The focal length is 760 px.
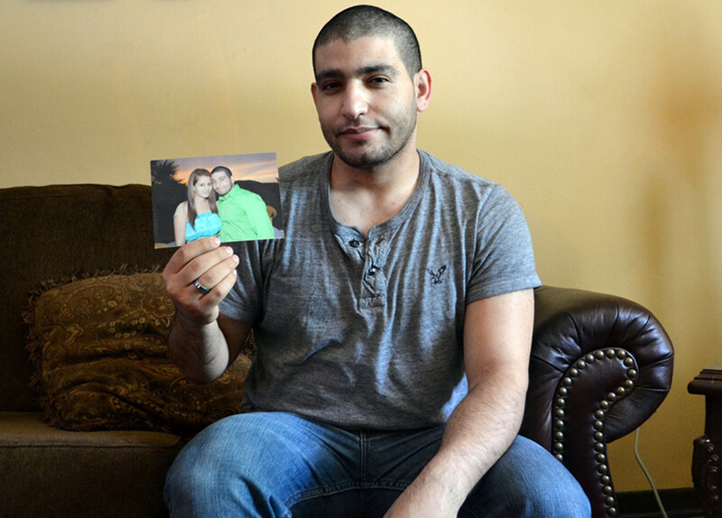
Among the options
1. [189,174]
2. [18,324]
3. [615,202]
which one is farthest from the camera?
[615,202]

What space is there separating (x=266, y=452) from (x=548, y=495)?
41cm

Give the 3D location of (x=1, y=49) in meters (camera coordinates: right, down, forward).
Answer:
(-0.97, -0.56, 2.03)

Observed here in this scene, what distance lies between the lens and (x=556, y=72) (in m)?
2.07

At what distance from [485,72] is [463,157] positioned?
0.78 feet

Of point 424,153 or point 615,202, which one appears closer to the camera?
point 424,153

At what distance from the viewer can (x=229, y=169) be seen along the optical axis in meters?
1.17

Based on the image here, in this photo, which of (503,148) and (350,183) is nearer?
(350,183)

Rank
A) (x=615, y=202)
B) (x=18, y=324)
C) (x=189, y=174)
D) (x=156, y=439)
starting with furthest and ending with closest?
(x=615, y=202) > (x=18, y=324) > (x=156, y=439) > (x=189, y=174)

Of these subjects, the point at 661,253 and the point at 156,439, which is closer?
the point at 156,439

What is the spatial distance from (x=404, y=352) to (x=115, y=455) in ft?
1.78

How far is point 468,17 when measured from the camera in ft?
6.77

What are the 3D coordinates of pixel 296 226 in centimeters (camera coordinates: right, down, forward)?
(-11, -6, 135)

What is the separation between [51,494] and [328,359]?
0.53 m

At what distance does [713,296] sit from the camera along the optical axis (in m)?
2.08

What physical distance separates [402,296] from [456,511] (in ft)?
1.25

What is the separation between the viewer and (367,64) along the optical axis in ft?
4.37

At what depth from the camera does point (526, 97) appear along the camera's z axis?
2070 mm

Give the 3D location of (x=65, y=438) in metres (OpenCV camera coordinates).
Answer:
(-0.54, 0.33, 1.38)

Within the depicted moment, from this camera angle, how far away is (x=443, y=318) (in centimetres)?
129

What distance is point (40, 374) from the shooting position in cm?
171

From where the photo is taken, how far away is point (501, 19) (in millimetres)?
2062

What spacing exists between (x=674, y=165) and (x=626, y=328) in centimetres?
96
